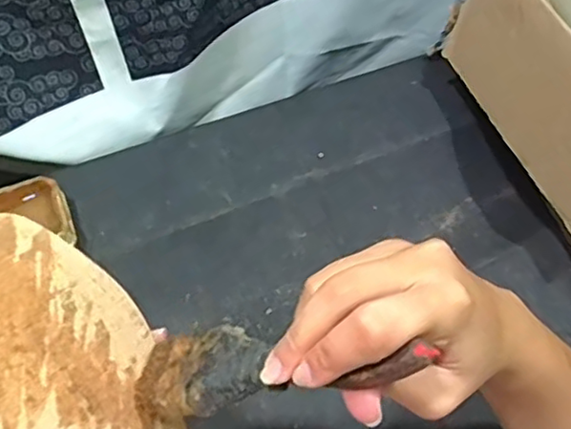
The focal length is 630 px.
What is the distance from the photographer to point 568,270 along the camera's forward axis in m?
0.536

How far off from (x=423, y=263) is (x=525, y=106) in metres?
0.309

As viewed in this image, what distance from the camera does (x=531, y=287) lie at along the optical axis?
530mm

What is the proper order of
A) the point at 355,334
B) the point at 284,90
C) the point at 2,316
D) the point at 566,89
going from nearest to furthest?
the point at 355,334
the point at 2,316
the point at 566,89
the point at 284,90

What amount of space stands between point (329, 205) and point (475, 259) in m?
0.140

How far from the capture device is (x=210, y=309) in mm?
557

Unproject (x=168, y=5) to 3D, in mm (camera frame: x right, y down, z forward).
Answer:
(-117, -211, 638)

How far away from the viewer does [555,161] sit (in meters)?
0.481

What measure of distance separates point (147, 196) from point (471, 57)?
0.314 m

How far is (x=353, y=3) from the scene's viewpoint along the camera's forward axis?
811mm

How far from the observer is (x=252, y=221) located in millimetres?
574

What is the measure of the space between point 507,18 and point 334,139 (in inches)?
7.66

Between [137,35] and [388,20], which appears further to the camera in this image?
[388,20]

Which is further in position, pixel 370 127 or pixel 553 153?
pixel 370 127

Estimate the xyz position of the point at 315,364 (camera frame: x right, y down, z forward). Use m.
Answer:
(0.011, 0.054, 0.236)

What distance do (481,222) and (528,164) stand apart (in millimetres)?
99

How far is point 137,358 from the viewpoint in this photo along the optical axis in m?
0.321

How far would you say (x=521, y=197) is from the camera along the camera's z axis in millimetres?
611

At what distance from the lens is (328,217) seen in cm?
58.3

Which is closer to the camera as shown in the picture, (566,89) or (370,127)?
(566,89)

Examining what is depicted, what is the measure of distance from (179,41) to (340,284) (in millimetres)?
496

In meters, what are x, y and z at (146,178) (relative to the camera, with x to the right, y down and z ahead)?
(-0.123, -0.034, 0.582)

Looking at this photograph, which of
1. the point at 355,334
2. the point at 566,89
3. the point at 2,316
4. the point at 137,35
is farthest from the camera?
the point at 137,35
